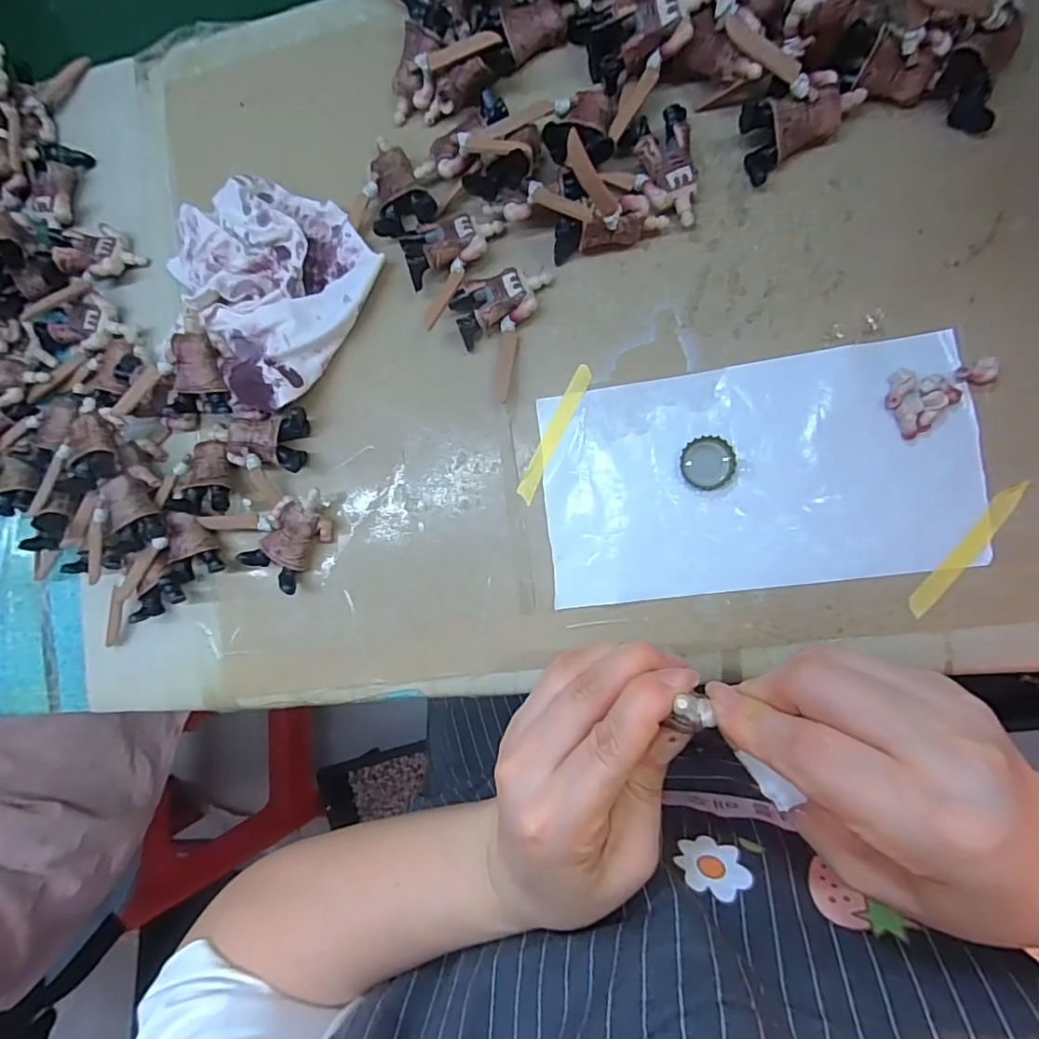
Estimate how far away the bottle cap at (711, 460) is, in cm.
29.4
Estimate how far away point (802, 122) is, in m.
0.266
